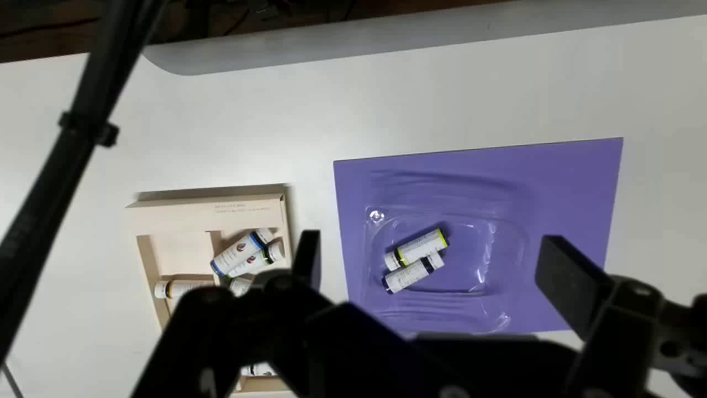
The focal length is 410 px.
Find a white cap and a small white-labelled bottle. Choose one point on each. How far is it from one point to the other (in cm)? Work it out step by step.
White cap: pixel (161, 286), depth ≈ 50.5 cm
Small white-labelled bottle: pixel (251, 244), depth ≈ 47.4 cm
Gap in the image plane ≈ 13.3 cm
Depth gap = 50.5 − 47.4 = 3.1 cm
Distance = √(gap in the image plane² + depth gap²) = √(13.3² + 3.1²) = 13.7 cm
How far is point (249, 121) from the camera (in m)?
0.451
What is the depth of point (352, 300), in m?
0.533
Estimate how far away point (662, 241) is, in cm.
50.6
